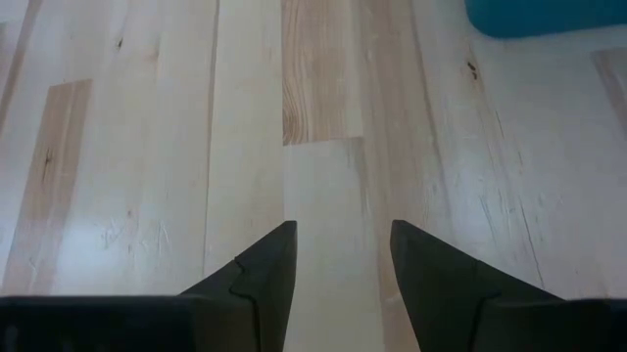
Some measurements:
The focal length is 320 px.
greater camera distance (the surface at 216,66, the surface at 592,81): the surface at 216,66
the surface at 191,269 distance to camera: 165 millimeters
dist the surface at 223,122 to the surface at 263,188: 49 millimeters
the surface at 144,222 distance from viewpoint: 180 millimeters
